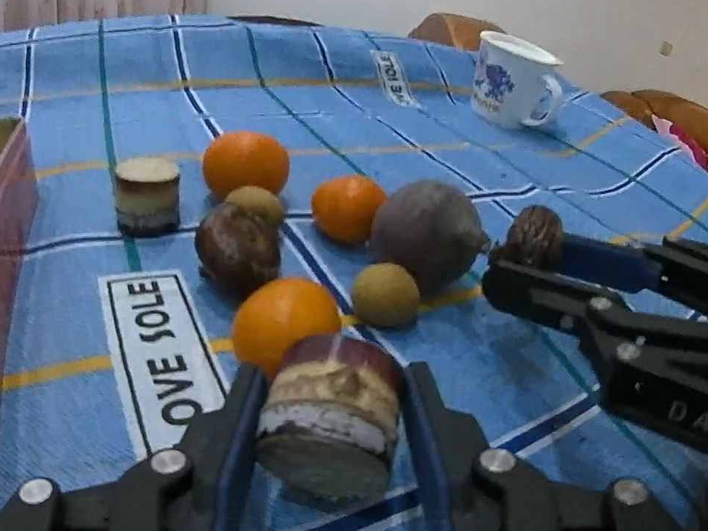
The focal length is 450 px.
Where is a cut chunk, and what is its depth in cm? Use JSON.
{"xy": [328, 425], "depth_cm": 8.9}
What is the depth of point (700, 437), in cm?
7.7
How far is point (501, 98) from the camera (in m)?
0.464
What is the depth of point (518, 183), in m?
0.326
